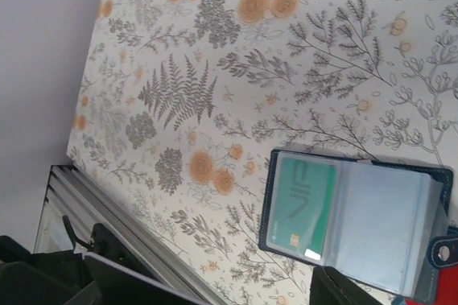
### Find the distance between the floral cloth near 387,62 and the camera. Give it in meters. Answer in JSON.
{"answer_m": 0.286}

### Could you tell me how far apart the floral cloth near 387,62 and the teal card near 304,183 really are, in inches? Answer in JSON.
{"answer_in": 4.9}

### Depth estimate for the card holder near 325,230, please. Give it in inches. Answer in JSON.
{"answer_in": 12.0}

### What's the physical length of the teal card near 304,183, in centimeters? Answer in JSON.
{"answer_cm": 8.6}

